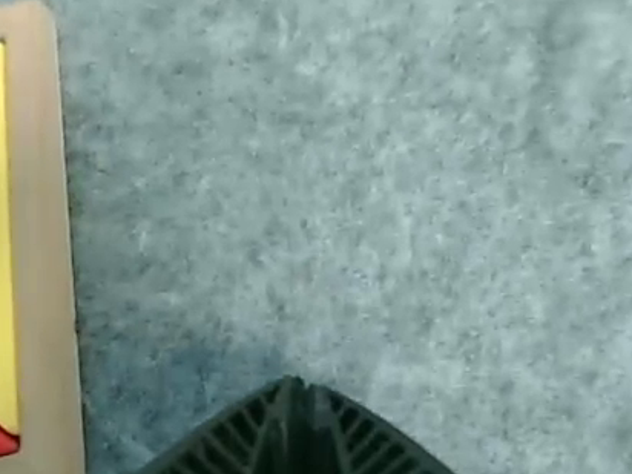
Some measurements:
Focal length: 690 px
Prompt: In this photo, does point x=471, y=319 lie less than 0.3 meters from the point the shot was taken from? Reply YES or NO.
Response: YES

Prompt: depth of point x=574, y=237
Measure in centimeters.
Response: The camera is 14.8 centimeters from point x=574, y=237.

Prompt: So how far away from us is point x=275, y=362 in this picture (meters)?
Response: Its depth is about 0.150 meters.

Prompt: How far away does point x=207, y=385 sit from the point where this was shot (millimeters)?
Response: I'd say 151 millimeters.

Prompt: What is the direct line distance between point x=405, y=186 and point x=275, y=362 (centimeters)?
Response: I'd say 4.9 centimeters.

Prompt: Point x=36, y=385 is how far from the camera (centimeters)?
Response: It's 14.8 centimeters away.

